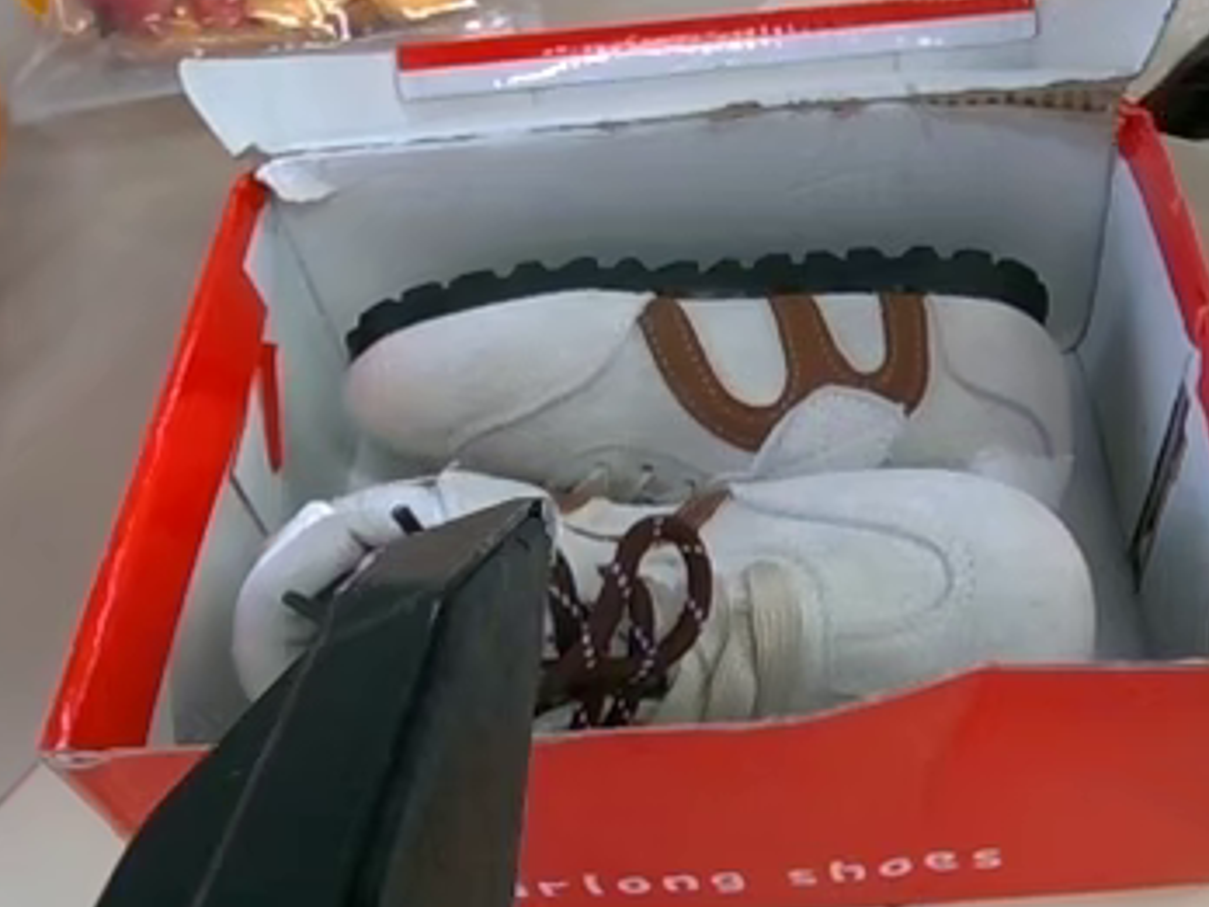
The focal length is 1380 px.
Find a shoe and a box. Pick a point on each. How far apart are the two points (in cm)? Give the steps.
Shoe: pixel (620, 394), depth ≈ 28.5 cm
Box: pixel (898, 123), depth ≈ 29.4 cm
Gap across the image ≈ 8.3 cm
Depth gap = 29.4 − 28.5 = 0.9 cm
Total distance = √(gap across the image² + depth gap²) = √(8.3² + 0.9²) = 8.3 cm
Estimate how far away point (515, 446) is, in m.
0.29
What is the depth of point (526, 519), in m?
0.10
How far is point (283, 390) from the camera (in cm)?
30.0
